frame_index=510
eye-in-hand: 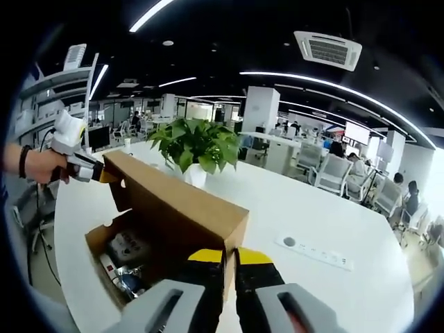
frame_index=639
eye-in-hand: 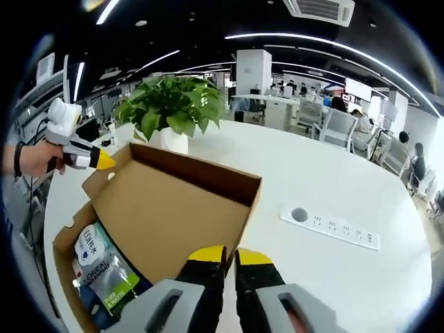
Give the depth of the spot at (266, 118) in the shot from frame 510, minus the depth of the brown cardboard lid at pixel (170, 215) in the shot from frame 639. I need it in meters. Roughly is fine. 4.7 meters.
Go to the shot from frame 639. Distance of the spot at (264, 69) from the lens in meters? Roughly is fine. 3.9 meters.
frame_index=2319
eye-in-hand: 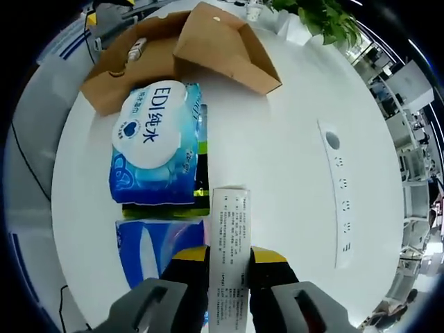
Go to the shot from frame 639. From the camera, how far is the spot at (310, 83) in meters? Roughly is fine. 4.4 meters.
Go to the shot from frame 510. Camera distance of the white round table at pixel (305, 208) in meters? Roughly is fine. 0.6 meters.
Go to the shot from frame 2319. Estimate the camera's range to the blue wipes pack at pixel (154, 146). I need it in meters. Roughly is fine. 0.1 meters.
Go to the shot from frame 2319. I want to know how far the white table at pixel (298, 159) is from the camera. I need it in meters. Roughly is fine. 0.2 meters.
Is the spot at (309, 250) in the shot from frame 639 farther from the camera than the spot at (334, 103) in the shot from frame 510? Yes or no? No.
